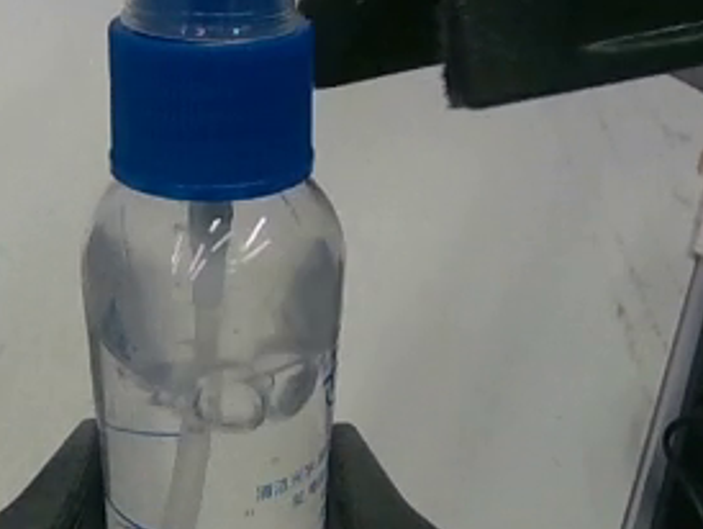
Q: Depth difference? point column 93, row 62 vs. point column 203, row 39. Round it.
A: ~16 inches
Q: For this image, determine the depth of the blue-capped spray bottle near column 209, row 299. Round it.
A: ~4 inches
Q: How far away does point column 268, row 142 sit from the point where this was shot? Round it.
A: ~4 inches
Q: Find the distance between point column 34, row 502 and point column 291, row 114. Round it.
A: ~2 inches
